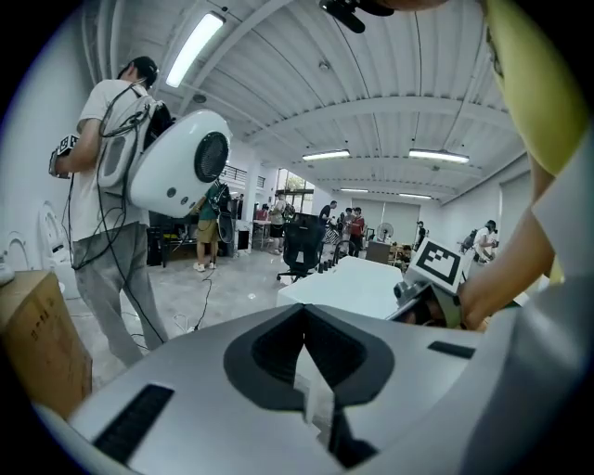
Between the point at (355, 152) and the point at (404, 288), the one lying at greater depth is the point at (355, 152).
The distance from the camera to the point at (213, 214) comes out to 6 ft.
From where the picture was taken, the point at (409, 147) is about 7 ft away.
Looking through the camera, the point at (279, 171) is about 15 ft away.
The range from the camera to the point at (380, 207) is 13 ft.
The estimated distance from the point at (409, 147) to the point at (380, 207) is 7 ft.
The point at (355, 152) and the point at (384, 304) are 11 ft apart.
